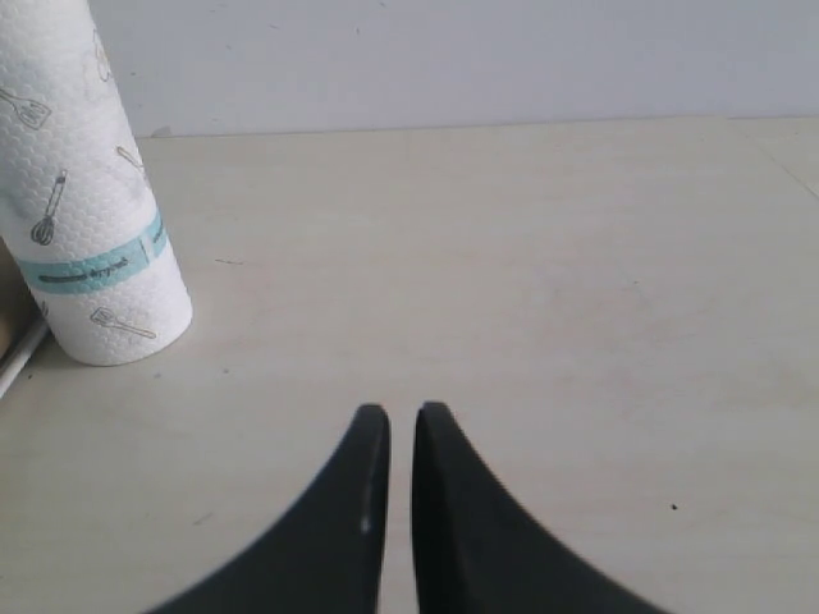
from the fingertips, is the roll at (83,230) under 20 cm away
Format: JSON -> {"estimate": false}
